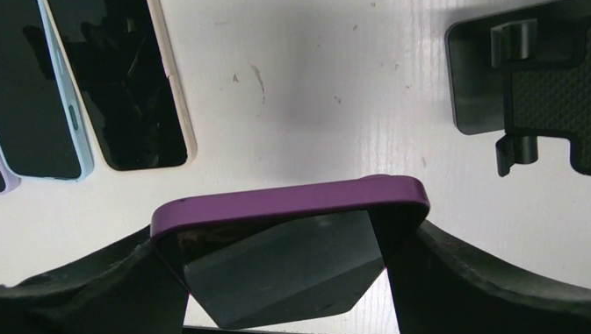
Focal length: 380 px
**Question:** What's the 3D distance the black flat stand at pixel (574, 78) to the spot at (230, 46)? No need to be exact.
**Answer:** A string stretched from the black flat stand at pixel (574, 78) to the spot at (230, 46) would measure 8 in.

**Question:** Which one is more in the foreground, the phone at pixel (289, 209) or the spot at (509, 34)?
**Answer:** Comparing the phone at pixel (289, 209) with the spot at (509, 34), the nearer to the camera is the phone at pixel (289, 209).

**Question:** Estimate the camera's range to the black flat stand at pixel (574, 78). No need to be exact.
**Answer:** The camera is separated from the black flat stand at pixel (574, 78) by 6 in.

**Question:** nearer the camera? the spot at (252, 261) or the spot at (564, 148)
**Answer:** In the comparison between the spot at (252, 261) and the spot at (564, 148), the closer to the camera is the spot at (252, 261).

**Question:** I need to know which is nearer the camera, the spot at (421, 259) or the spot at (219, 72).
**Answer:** From the camera's viewpoint, the closer of the spot at (421, 259) and the spot at (219, 72) is the spot at (421, 259).

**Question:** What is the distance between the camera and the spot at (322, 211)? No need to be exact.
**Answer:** The distance from the camera to the spot at (322, 211) is 4 in.

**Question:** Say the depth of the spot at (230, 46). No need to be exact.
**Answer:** The distance from the camera to the spot at (230, 46) is 10 in.

